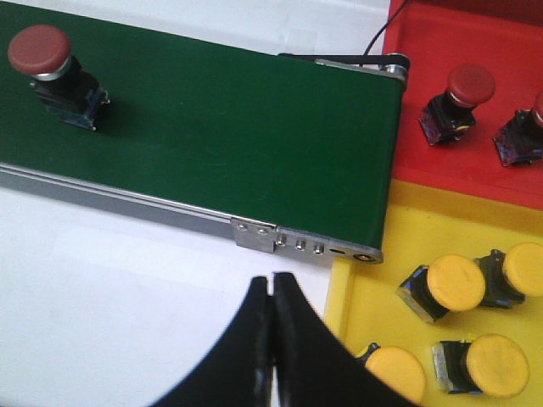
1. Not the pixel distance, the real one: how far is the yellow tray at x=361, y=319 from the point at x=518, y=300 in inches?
4.6
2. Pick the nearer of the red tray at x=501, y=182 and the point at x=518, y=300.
point at x=518, y=300
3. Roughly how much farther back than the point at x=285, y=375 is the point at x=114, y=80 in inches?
10.6
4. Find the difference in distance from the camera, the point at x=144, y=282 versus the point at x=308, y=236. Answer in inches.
2.2
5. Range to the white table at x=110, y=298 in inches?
13.8
